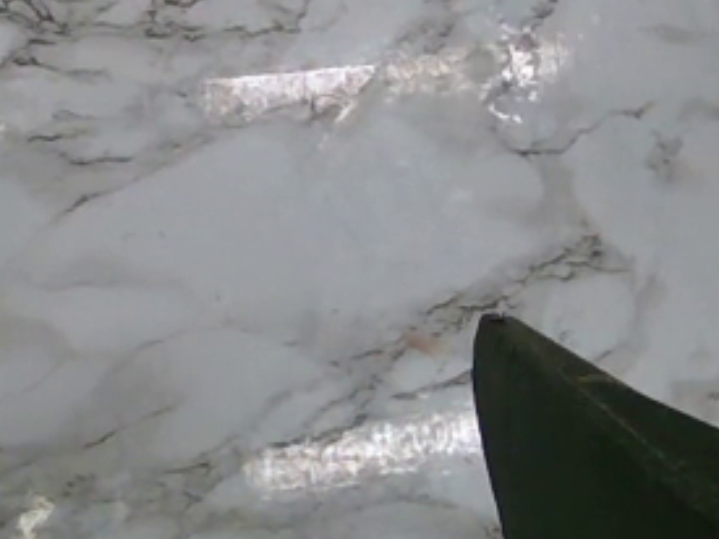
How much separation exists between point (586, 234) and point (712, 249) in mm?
48

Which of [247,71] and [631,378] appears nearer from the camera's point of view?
[247,71]

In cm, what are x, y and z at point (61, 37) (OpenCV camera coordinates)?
(-8.6, -6.7, 28.4)

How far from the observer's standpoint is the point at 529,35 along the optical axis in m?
0.336

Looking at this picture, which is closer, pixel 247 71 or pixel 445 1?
pixel 247 71

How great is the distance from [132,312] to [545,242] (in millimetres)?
135

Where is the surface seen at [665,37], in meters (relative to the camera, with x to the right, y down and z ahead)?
(0.101, -0.078, 0.354)

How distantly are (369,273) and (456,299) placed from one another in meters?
0.030

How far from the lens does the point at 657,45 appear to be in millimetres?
353

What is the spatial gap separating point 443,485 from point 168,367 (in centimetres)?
9.5

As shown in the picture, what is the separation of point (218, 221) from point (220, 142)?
0.077ft

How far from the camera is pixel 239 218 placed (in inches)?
11.95

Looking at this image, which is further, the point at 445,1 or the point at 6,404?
the point at 445,1

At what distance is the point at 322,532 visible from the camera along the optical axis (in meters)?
0.314

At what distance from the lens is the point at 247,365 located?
1.000 feet

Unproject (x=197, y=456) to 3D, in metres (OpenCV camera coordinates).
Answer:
(-0.048, 0.055, 0.300)

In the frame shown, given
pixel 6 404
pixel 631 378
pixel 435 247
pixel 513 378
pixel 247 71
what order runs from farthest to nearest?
pixel 631 378 → pixel 435 247 → pixel 247 71 → pixel 6 404 → pixel 513 378

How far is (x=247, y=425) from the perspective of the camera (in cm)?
30.5

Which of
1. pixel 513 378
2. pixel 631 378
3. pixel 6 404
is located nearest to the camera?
pixel 513 378

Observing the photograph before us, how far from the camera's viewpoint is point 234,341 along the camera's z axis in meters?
0.303

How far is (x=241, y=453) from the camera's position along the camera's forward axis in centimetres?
30.5

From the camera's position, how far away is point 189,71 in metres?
0.297

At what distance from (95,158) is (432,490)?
145 mm
